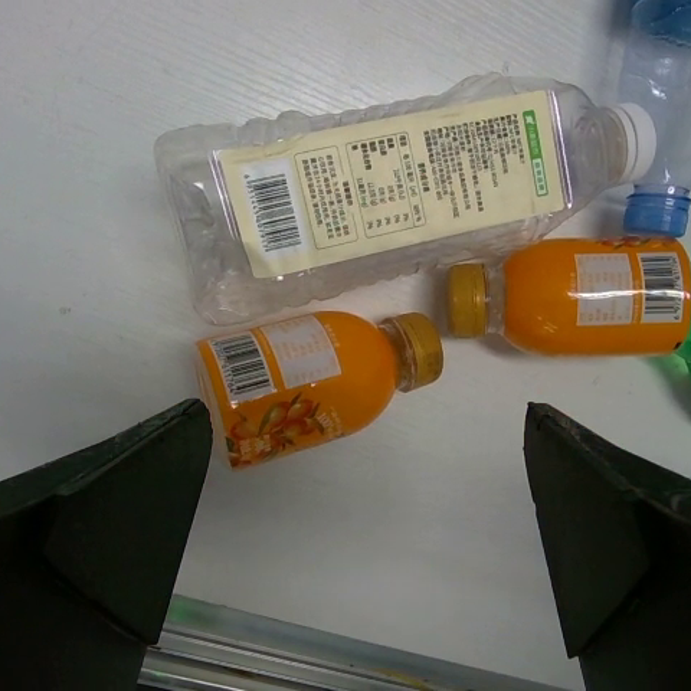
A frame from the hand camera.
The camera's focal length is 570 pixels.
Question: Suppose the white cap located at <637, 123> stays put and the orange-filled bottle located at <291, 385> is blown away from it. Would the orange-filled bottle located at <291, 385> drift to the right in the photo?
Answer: no

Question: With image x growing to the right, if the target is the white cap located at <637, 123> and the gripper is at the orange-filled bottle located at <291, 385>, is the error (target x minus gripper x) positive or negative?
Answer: positive

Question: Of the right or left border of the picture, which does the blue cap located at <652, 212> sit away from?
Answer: left

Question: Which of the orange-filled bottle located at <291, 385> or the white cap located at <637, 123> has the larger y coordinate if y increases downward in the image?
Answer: the orange-filled bottle

